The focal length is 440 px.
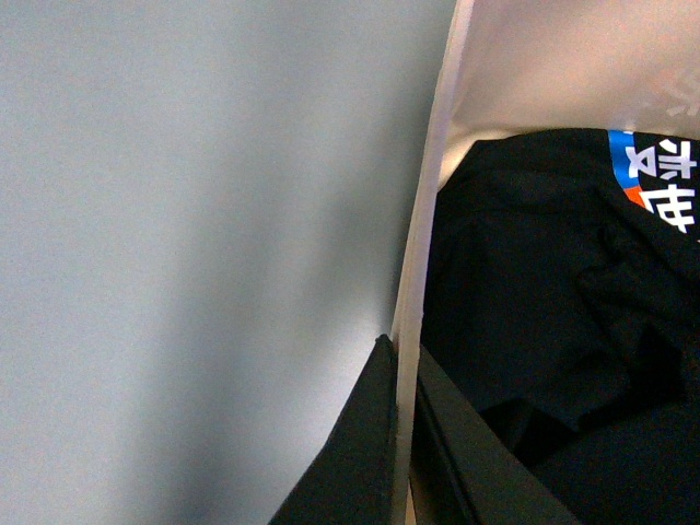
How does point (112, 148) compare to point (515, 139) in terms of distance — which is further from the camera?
point (112, 148)

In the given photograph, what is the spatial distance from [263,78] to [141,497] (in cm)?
34.6

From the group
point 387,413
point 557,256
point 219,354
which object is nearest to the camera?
point 387,413

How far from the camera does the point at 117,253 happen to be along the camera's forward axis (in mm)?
347

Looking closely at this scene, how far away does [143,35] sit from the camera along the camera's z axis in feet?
1.138

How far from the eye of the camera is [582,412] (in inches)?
9.20

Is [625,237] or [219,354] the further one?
[219,354]

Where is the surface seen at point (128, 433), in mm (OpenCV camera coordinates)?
(-176, 131, 345)

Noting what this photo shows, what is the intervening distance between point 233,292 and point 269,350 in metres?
0.054

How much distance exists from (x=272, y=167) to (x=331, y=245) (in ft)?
0.253

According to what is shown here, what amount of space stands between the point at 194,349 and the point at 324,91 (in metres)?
0.228

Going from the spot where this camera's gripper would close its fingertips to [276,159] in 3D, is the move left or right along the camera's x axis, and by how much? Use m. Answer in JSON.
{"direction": "left", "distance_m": 0.067}

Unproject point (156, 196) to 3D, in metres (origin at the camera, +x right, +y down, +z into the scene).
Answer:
(-0.153, -0.058, 0.346)

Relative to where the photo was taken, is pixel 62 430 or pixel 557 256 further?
pixel 62 430

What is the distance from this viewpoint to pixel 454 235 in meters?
0.267

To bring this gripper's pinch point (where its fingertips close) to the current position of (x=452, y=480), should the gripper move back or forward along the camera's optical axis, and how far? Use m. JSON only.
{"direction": "back", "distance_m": 0.038}

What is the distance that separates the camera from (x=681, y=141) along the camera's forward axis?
0.263m

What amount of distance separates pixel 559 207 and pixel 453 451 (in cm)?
23.2

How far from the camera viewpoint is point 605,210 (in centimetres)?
26.1

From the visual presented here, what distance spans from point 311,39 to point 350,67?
0.038 m

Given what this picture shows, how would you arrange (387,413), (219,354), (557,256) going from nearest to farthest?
(387,413) < (557,256) < (219,354)

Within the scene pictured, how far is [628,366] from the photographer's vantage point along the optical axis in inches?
9.61

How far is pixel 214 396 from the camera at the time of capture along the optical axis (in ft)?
1.127

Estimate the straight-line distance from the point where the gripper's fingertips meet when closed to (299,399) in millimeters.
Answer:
259

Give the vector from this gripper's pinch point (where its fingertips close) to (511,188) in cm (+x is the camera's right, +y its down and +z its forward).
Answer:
(8.7, -6.9, 15.7)

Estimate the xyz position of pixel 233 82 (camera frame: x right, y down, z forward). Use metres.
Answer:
(-0.092, -0.148, 0.344)

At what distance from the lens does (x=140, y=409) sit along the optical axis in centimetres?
34.5
